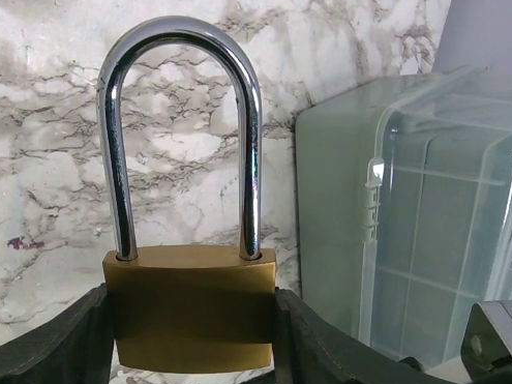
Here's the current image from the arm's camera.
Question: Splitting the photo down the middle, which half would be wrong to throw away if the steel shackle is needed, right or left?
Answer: left

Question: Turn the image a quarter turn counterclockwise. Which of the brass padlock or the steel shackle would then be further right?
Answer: the brass padlock

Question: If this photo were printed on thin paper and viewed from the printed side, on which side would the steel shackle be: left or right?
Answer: left

